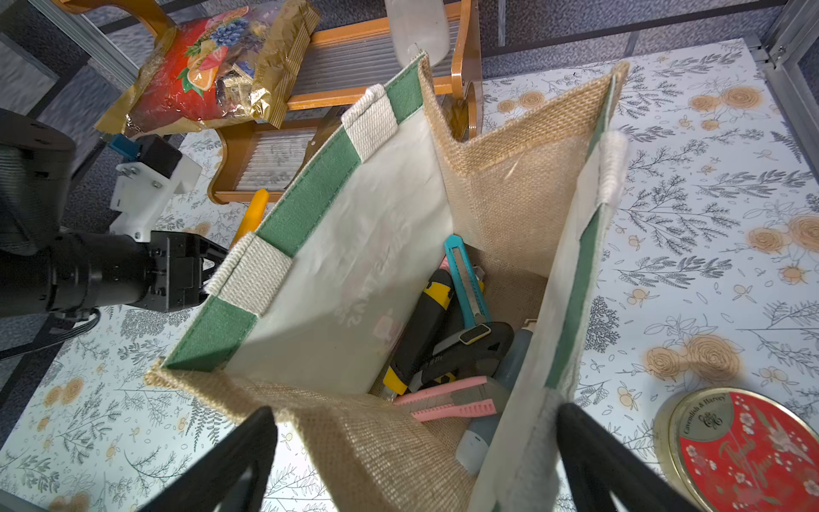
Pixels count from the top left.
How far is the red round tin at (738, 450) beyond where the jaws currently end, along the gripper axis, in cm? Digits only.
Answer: 7.6
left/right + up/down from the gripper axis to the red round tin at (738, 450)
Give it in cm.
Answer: 25.2 right and 13.7 down
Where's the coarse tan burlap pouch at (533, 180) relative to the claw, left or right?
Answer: right
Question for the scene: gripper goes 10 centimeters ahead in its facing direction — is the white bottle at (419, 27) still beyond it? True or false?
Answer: True.
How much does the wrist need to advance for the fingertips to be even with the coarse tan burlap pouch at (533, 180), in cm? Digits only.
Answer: 14.7
